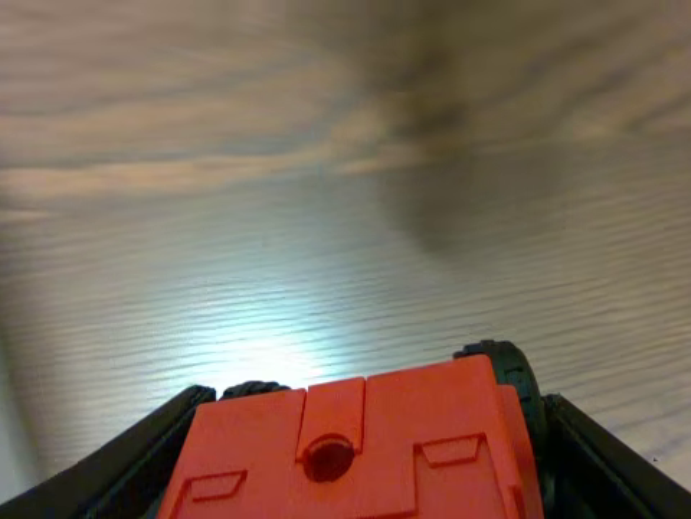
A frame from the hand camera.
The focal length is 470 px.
If I'm looking through this camera, how far away is the red toy car at column 392, row 462?
roughly 2.5 inches
Give the depth of the surface at column 637, row 312 relative to the camera.
roughly 9.1 inches
Distance between the red toy car at column 392, row 462 and the surface at column 180, row 244 please
roughly 7.8 inches
From this vantage point, how far off is the surface at column 366, row 42?
roughly 8.4 inches
